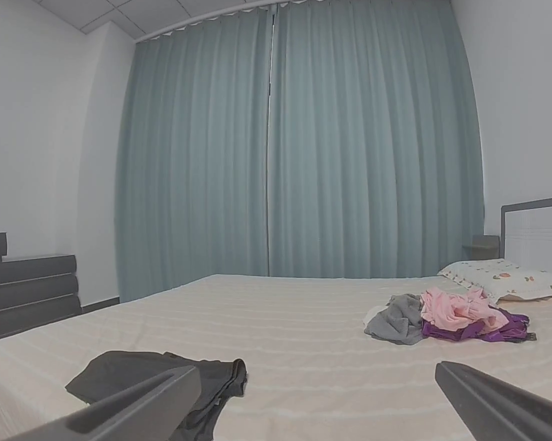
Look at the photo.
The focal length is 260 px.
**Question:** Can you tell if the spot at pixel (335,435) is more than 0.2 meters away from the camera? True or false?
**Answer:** True

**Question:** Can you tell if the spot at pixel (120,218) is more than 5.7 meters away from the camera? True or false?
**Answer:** False

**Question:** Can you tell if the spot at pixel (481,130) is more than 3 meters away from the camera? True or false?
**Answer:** False

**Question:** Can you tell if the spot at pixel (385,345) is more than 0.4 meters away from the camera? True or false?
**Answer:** True

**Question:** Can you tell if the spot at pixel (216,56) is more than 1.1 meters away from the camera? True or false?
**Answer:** True

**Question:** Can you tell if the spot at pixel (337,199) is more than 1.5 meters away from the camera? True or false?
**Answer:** True

